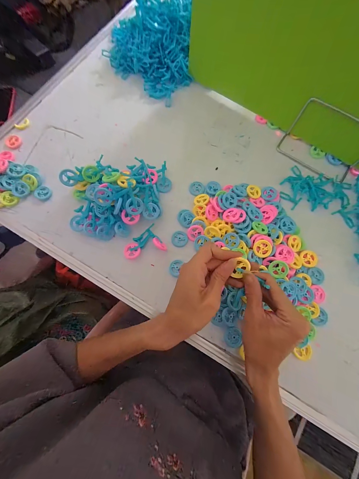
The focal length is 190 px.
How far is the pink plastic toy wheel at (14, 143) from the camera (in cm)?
39.3
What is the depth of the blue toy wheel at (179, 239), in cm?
34.9
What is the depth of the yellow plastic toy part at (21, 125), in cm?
40.5
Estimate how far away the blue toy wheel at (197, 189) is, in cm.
37.7
